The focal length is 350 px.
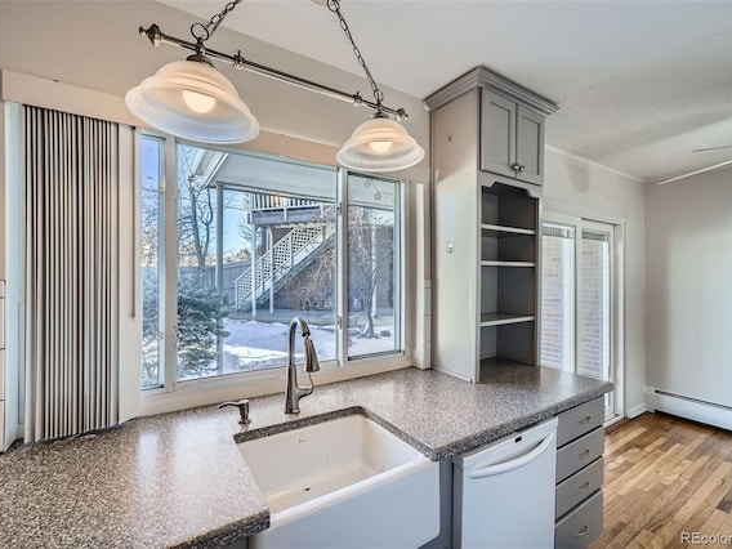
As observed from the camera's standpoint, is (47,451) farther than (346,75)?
No

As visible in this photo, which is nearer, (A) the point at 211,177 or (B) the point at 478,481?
(B) the point at 478,481

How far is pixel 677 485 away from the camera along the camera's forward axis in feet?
8.45

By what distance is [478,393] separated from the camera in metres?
1.70

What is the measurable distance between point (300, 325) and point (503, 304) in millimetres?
1531

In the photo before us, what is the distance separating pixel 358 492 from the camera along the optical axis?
1023 mm

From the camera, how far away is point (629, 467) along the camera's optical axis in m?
2.81

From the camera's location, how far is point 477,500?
1.27 metres

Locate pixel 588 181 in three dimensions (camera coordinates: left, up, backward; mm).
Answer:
(-1942, 820, -3164)

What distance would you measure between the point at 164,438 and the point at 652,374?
15.1 ft

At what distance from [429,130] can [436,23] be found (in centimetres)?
69

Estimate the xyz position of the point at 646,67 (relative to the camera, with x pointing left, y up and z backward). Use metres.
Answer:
(-1.37, 1.01, -1.78)

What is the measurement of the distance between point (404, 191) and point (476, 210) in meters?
0.47

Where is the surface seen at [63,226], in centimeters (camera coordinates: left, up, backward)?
(104, 17, -116)

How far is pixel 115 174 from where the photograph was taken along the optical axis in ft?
4.07

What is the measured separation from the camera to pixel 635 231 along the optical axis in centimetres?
373

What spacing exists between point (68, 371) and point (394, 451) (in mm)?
1209

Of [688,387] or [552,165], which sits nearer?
[552,165]

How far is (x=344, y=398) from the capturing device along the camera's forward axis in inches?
64.1

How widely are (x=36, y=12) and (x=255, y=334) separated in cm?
142

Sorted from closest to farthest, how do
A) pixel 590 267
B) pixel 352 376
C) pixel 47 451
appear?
pixel 47 451, pixel 352 376, pixel 590 267

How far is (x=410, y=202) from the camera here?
2.13 meters

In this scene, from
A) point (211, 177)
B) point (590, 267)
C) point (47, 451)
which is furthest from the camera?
point (590, 267)
